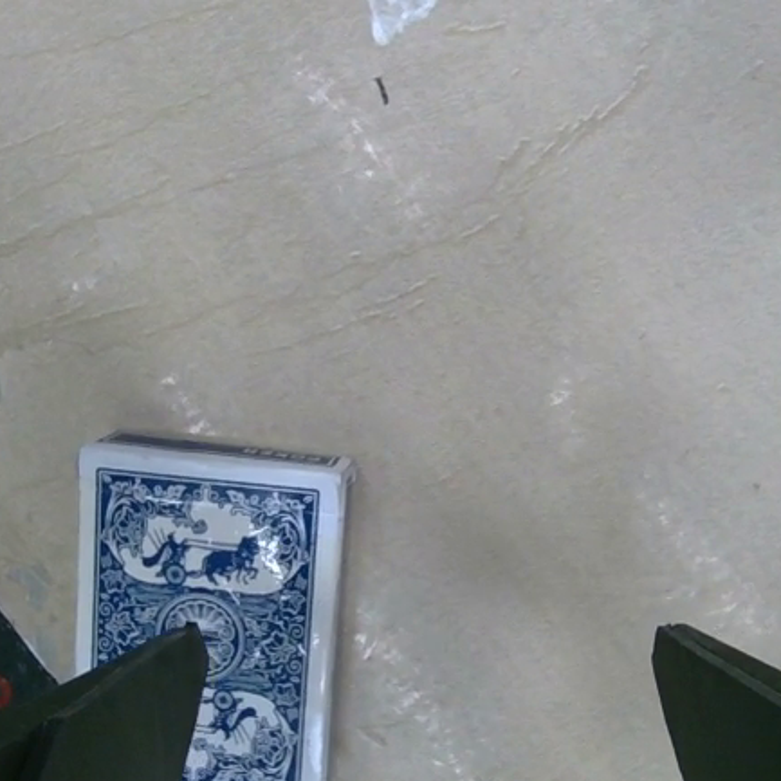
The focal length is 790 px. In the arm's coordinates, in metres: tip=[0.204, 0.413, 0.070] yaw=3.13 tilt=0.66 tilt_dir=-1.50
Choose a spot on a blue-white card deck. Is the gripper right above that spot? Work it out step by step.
Blue-white card deck: pixel (211, 518)
Going straight down, the gripper lands at: (443, 561)
Offset right in the picture ≈ -0.055 m
Offset up in the picture ≈ 0.013 m
Picture right, in the arm's axes = (cos(yaw), sin(yaw)) = (cos(3.13), sin(3.13)) = (-1.000, 0.012)
Picture up, in the arm's axes = (-sin(yaw), cos(yaw)) = (-0.012, -1.000)
Move = offset right × picture right + offset up × picture up = -0.055 × (-1.000, 0.012) + 0.013 × (-0.012, -1.000) = (0.055, -0.014) m
New position = tip + move = (0.204, 0.413) + (0.055, -0.014) = (0.259, 0.399) m
Distance to move = √(0.055² + (-0.014)²) = 0.057 m
Lined up (within 0.02 m)? 0.057 ≥ 0.02, so no
